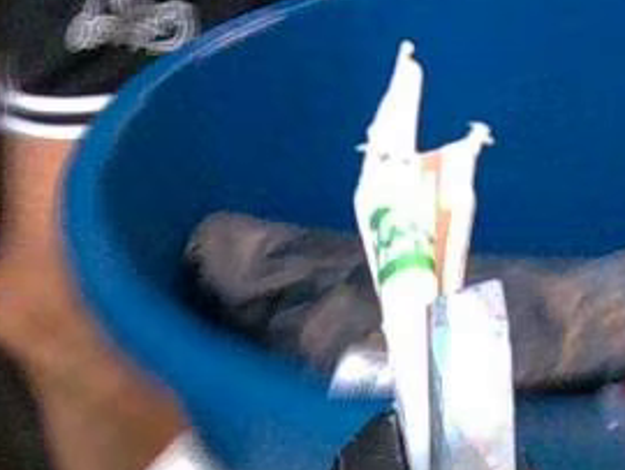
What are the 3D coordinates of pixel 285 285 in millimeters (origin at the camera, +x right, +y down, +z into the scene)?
(-11, 21, 390)

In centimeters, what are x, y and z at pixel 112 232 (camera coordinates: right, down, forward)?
(-6.2, 0.0, 29.7)

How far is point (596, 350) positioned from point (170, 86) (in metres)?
0.198

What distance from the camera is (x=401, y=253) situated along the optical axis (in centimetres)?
11.9

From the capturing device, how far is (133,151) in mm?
347

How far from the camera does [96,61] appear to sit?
50.7 cm

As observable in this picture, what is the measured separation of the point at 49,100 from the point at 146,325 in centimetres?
31.5

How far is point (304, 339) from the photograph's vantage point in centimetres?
37.7

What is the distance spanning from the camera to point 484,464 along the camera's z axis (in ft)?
0.266

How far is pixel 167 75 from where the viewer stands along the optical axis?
0.377 m

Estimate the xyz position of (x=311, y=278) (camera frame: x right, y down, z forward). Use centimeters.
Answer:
(0.0, 1.9, 39.4)

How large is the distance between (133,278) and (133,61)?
281mm

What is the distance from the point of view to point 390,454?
9.0 cm

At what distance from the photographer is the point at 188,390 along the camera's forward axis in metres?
0.210

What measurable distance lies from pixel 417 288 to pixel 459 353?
0.96 inches

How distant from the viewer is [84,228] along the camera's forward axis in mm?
276
